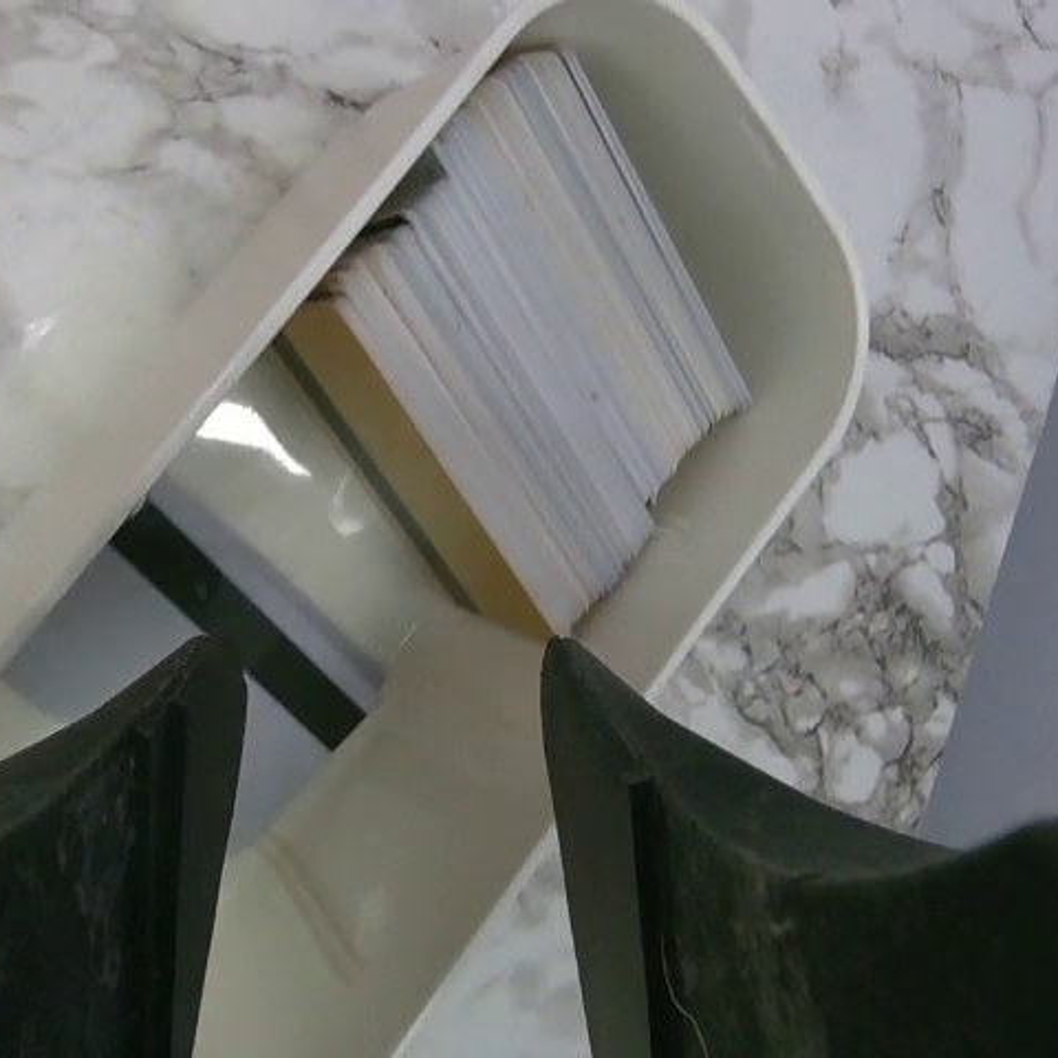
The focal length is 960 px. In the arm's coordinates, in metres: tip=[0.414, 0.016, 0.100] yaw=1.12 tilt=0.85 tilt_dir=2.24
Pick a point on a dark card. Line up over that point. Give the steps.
Dark card: pixel (232, 607)
Where the gripper would land: (248, 580)
Gap right in the image ≈ -0.004 m
Gap up in the image ≈ -0.006 m
Image right, in the arm's axes = (cos(yaw), sin(yaw)) = (cos(1.12), sin(1.12)) = (0.436, 0.900)
Image up, in the arm's axes = (-sin(yaw), cos(yaw)) = (-0.900, 0.436)
Move = gap right × image right + gap up × image up = -0.004 × (0.436, 0.900) + (-0.006) × (-0.900, 0.436) = (0.004, -0.006) m
Target = tip + move = (0.414, 0.016) + (0.004, -0.006) = (0.418, 0.010) m
Length of the move = √(0.004² + (-0.006)²) = 0.007 m
Lined up before moving (within 0.02 m)? 0.007 < 0.02, so yes
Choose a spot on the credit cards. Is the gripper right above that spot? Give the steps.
Credit cards: pixel (541, 331)
Where the gripper would land: (248, 580)
Gap right in the image ≈ 0.043 m
Gap up in the image ≈ 0.053 m
Image right, in the arm's axes = (cos(yaw), sin(yaw)) = (cos(1.12), sin(1.12)) = (0.436, 0.900)
Image up, in the arm's axes = (-sin(yaw), cos(yaw)) = (-0.900, 0.436)
Move = gap right × image right + gap up × image up = 0.043 × (0.436, 0.900) + 0.053 × (-0.900, 0.436) = (-0.029, 0.062) m
Target = tip + move = (0.414, 0.016) + (-0.029, 0.062) = (0.385, 0.078) m
Length of the move = √((-0.029)² + 0.062²) = 0.068 m
Lined up (within 0.02 m)? 0.068 ≥ 0.02, so no
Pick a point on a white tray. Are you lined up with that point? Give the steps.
White tray: pixel (805, 287)
Where the gripper would land: (248, 580)
Gap right in the image ≈ 0.100 m
Gap up in the image ≈ 0.063 m
Image right, in the arm's axes = (cos(yaw), sin(yaw)) = (cos(1.12), sin(1.12)) = (0.436, 0.900)
Image up, in the arm's axes = (-sin(yaw), cos(yaw)) = (-0.900, 0.436)
Move = gap right × image right + gap up × image up = 0.100 × (0.436, 0.900) + 0.063 × (-0.900, 0.436) = (-0.013, 0.117) m
Target = tip + move = (0.414, 0.016) + (-0.013, 0.117) = (0.401, 0.133) m
Length of the move = √((-0.013)² + 0.117²) = 0.118 m
Lined up (within 0.02 m)? 0.118 ≥ 0.02, so no
